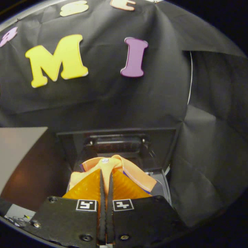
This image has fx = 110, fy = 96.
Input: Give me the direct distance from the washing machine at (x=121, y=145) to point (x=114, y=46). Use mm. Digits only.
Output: 546
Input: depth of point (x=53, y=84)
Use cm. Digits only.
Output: 48.4
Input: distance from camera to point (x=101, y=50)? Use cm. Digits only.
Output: 44.0
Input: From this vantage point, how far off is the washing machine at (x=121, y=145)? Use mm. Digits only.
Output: 300
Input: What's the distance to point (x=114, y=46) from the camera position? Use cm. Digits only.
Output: 44.0
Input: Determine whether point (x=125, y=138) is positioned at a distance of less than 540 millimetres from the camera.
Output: Yes
